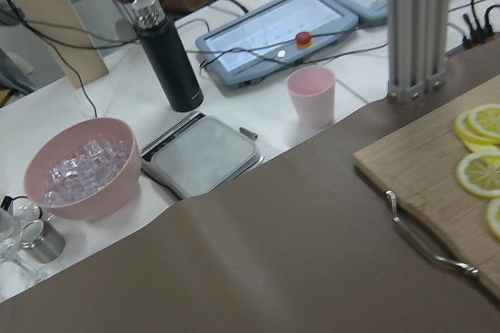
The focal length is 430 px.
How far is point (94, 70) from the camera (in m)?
1.020
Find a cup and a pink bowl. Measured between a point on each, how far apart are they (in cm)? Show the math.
Cup: pixel (311, 83), depth ~ 68.7 cm
Pink bowl: pixel (111, 196), depth ~ 63.2 cm
Gap in the image plane ~ 35.7 cm
Depth gap = 68.7 - 63.2 = 5.5 cm
Total distance = sqrt(gap in the image plane**2 + depth gap**2) = sqrt(35.7**2 + 5.5**2) = 36.1 cm
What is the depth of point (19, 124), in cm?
100.5
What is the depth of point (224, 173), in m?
0.648
